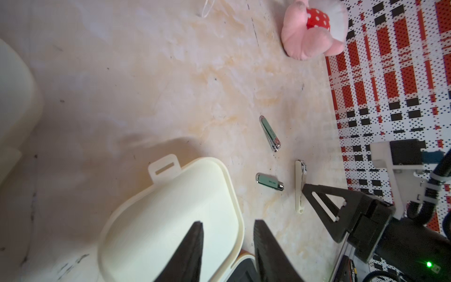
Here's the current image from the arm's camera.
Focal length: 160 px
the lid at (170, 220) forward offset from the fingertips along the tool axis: 3 centimetres
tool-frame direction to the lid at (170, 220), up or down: down
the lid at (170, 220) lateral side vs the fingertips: left
